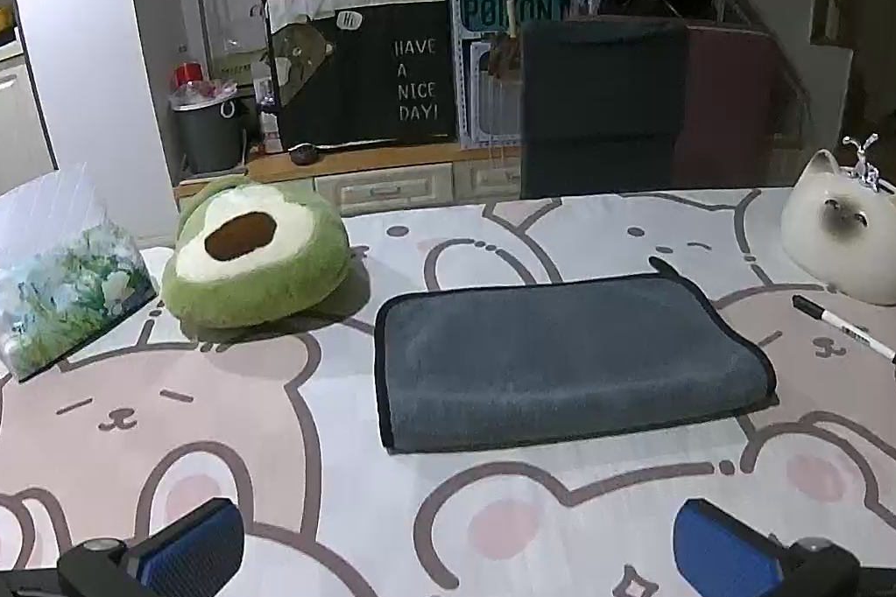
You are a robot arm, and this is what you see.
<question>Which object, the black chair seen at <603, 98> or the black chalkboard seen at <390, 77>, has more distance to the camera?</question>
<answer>the black chalkboard</answer>
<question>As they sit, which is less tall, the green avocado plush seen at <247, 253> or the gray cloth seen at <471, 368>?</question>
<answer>the gray cloth</answer>
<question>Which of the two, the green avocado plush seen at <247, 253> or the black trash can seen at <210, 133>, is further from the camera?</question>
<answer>the black trash can</answer>
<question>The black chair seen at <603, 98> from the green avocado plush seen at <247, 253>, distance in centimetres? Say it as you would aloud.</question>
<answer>ninety-nine centimetres</answer>
